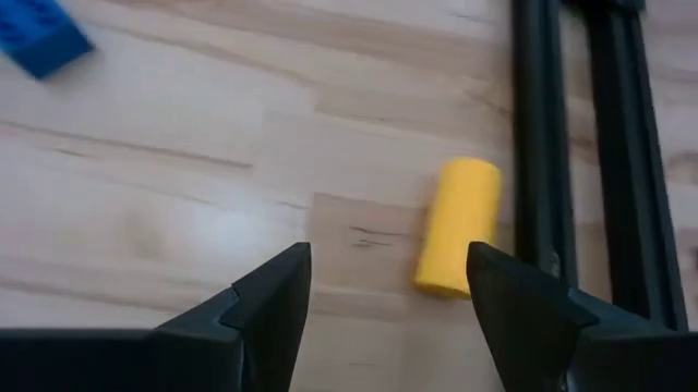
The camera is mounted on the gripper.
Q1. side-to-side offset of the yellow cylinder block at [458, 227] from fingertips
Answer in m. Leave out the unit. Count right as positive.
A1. +0.035

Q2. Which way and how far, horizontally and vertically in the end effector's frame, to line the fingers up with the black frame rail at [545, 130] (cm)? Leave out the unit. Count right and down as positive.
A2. +9.2, -2.3

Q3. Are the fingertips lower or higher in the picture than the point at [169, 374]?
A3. higher

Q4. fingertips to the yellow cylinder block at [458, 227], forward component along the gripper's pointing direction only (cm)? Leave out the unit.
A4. 4.4

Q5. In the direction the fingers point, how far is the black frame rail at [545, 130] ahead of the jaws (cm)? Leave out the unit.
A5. 9.4

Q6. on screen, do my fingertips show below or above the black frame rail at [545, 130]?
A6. below

